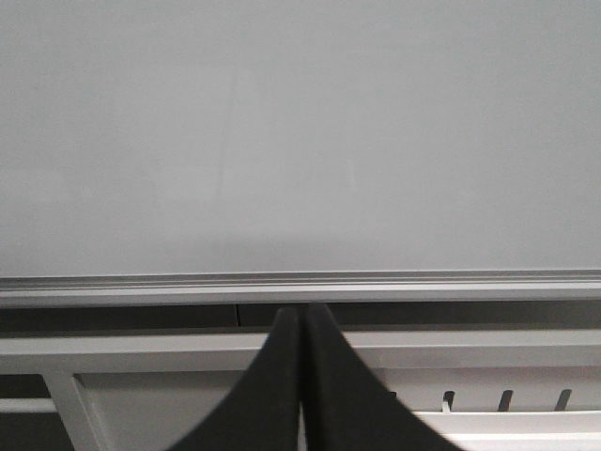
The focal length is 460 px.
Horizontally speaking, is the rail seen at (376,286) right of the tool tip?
yes
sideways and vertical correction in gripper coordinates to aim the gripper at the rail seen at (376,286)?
The gripper should go 0.042 m right and 0.059 m down.
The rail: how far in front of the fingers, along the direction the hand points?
0.132 m in the pointing direction.
